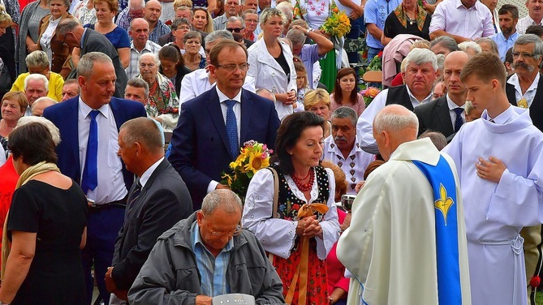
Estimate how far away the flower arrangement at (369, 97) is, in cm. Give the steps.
Endpoints: (379, 88), (365, 105)
True span ~ 28.3 cm
Apparent span = sqrt((379 - 365)**2 + (105 - 88)**2) = 22 px
Focal length ~ 900 px
Depth = focal length * true span / apparent span = 900 * 28.3 / 22 = 1157.7 cm
